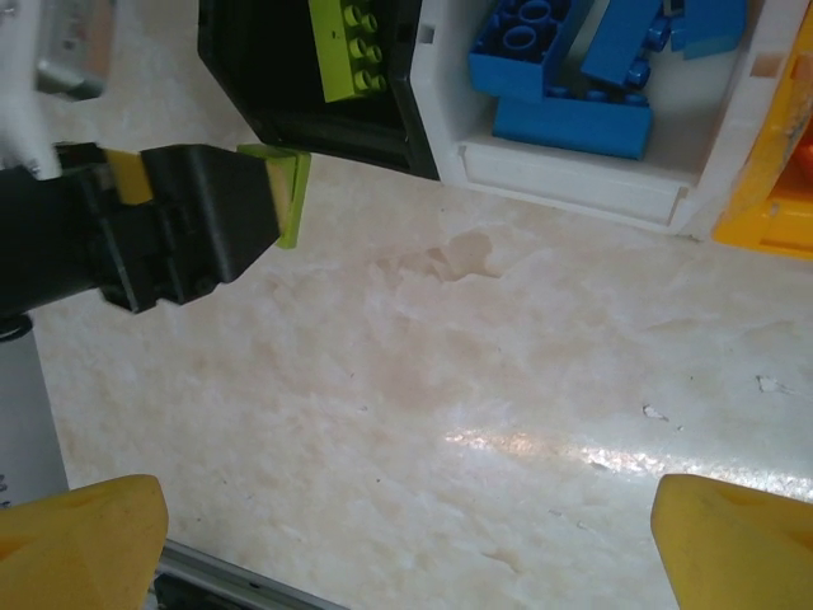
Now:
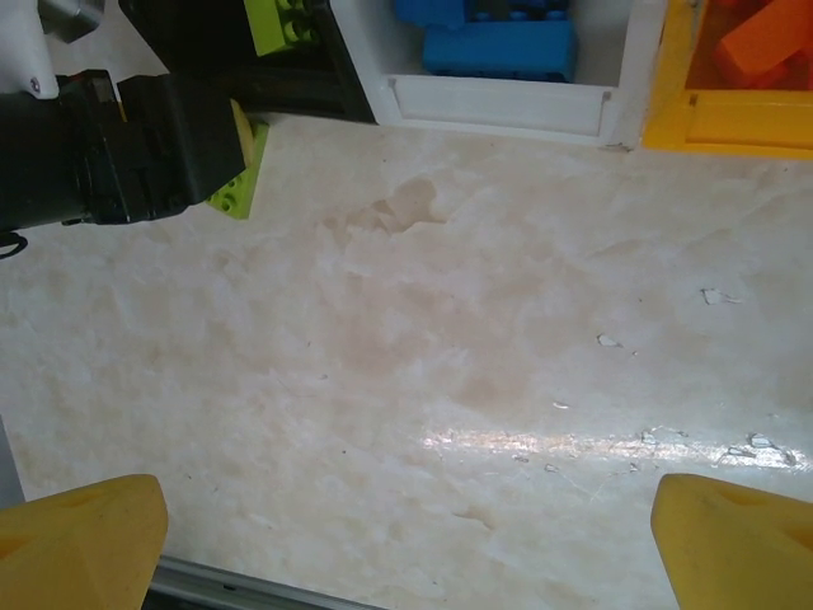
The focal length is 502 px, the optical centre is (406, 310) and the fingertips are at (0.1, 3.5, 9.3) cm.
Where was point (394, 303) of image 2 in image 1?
[440, 348]
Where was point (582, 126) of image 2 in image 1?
[652, 213]
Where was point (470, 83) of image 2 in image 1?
[543, 161]
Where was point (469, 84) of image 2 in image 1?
[541, 162]
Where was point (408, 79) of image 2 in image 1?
[479, 148]
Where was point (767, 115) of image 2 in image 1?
out of view
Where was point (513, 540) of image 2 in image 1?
[539, 587]
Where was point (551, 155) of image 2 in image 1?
[615, 226]
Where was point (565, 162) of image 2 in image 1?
[628, 234]
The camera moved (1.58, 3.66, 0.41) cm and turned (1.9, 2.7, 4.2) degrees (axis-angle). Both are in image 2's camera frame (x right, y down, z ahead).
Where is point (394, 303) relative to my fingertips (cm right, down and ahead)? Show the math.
Same point in image 1: (440, 348)
Lens distortion: small
With the camera's turn undone = (440, 348) rotated by (-1.9, -2.7, -4.2) degrees = (420, 363)
Shift in y = 363 − 303 = 60 px
Pixels from centre = 363 − 310 = 53 px
Depth = (focal length × move down − pixels from centre × move ahead) / shift = (502 × 3.66 − 53 × 0.41) / 60 = (1837.32 − 21.73) / 60 = 1815.59 / 60 = 30.3 cm
Right of the camera = (x − centre x) × depth / focal length = (394 − 406) × 30.3 / 502 = -0.7 cm
Down from the camera = (y − centre y) × depth / focal length = (303 − 310) × 30.3 / 502 = -0.4 cm
From the fingertips = (right, down, depth) − fingertips = (-0.7, -0.4, 30.3) − (0.1, 3.5, 9.3) = (-0.8, -3.9, 21.0) cm
Between the fingers? no
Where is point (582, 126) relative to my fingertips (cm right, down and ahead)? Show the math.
Same point in image 1: (652, 213)
Lens distortion: small
With the camera's turn undone = (652, 213) rotated by (-1.9, -2.7, -4.2) degrees = (615, 216)
Shift in y = 216 − 126 = 90 px
Pixels from centre = 216 − 310 = -94 px
Depth = (focal length × move down − pixels from centre × move ahead) / shift = (502 × 3.66 − (-94) × 0.41) / 90 = (1837.32 − (-38.54)) / 90 = 1875.86 / 90 = 20.8 cm
Right of the camera = (x − centre x) × depth / focal length = (582 − 406) × 20.8 / 502 = 7.3 cm
Down from the camera = (y − centre y) × depth / focal length = (126 − 310) × 20.8 / 502 = -7.6 cm
From the fingertips = (right, down, depth) − fingertips = (7.3, -7.6, 20.8) − (0.1, 3.5, 9.3) = (7.2, -11.1, 11.5) cm
Between the fingers? no
